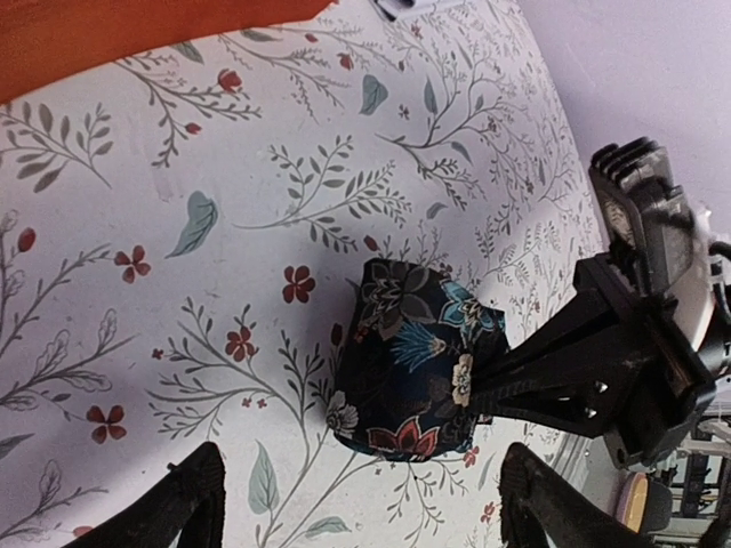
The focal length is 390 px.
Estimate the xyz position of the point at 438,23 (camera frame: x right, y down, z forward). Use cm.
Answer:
(6.4, -20.6, 27.9)

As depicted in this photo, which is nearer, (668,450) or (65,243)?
(65,243)

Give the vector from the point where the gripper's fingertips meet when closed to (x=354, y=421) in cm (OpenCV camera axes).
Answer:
(-0.3, 0.3, 4.0)

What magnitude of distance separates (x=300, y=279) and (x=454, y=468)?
0.16m

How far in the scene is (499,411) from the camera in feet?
0.55

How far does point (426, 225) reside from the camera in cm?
22.6

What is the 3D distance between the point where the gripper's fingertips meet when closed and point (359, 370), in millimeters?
48

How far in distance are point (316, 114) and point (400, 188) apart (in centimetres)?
6.3

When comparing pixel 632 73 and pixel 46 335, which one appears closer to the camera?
pixel 46 335

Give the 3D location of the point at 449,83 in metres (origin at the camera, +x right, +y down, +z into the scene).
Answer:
(0.067, -0.142, 0.272)

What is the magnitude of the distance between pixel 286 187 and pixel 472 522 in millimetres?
249

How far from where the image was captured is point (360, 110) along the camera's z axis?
0.660 feet

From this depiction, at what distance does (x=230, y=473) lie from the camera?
12.9cm

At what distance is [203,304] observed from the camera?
133 millimetres

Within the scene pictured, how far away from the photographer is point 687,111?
0.42 m

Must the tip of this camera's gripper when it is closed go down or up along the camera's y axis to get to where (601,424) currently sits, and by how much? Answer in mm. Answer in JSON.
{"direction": "down", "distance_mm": 24}

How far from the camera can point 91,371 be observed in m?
0.10

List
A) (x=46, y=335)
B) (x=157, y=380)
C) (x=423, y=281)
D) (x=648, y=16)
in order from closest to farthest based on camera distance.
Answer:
(x=46, y=335) < (x=157, y=380) < (x=423, y=281) < (x=648, y=16)

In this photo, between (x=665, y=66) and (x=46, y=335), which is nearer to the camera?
(x=46, y=335)

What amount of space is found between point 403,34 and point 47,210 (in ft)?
0.80

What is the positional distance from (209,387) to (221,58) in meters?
0.14

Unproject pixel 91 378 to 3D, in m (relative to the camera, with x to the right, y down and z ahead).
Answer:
(-0.087, 0.035, 0.102)

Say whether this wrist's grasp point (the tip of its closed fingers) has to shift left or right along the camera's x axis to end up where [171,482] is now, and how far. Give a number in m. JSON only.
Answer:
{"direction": "left", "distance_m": 0.042}

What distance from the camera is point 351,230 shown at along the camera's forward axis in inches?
7.30

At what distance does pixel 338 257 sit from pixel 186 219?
7.2 cm

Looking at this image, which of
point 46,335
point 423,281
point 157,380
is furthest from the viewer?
point 423,281

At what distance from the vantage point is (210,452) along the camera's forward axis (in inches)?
3.42
